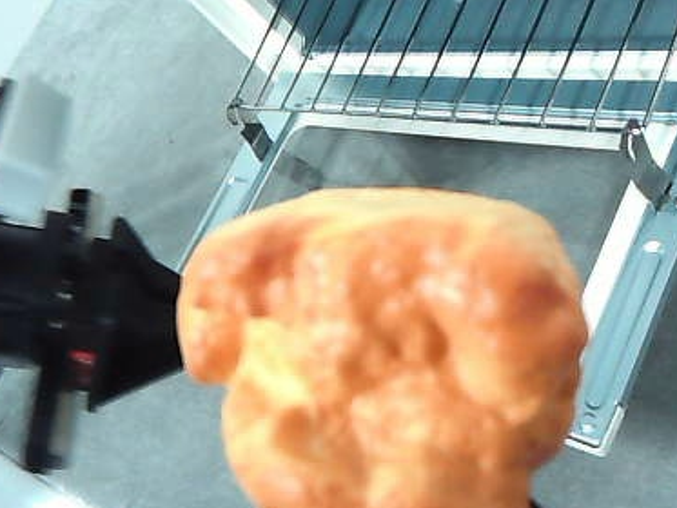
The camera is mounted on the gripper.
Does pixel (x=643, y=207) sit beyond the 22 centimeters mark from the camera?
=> Yep.
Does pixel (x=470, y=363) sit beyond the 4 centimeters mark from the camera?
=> Yep.
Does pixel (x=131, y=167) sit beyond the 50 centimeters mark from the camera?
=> Yep.
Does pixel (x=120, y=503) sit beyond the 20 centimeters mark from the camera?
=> Yep.
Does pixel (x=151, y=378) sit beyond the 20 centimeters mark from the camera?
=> Yep.
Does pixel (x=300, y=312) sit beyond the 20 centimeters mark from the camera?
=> Nope.
